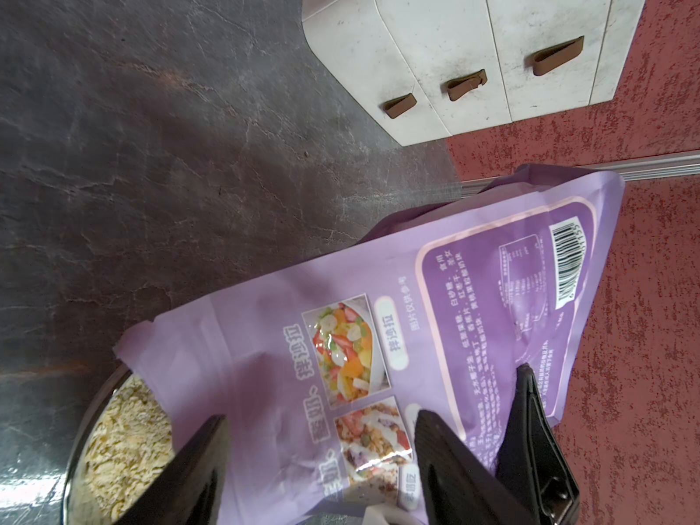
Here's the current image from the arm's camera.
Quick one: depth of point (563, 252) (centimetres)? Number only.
15.6
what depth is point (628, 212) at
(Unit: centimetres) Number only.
70.7
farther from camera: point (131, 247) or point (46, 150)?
point (131, 247)
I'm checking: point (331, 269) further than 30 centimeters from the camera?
No
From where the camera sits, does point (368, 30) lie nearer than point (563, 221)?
No
